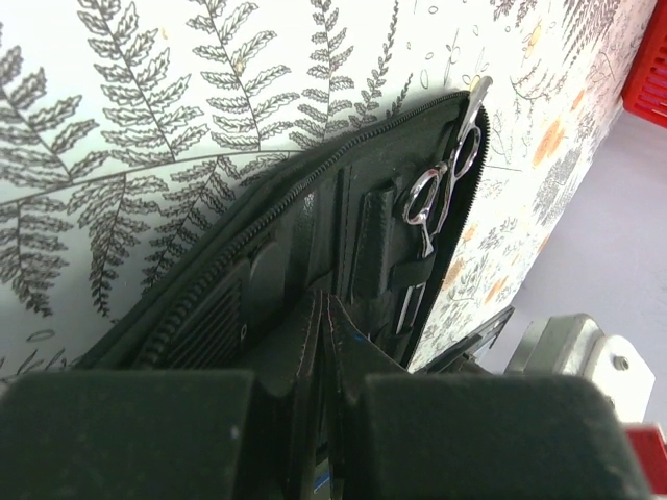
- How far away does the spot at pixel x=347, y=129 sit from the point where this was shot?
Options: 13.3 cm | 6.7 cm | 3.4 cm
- 13.3 cm
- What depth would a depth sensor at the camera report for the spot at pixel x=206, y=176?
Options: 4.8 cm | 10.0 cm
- 10.0 cm
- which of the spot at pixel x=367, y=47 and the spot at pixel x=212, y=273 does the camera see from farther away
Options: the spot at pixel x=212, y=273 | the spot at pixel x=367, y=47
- the spot at pixel x=367, y=47
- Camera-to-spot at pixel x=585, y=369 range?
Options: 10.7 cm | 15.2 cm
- 15.2 cm
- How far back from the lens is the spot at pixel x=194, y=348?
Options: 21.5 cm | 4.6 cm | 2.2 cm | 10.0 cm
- 10.0 cm
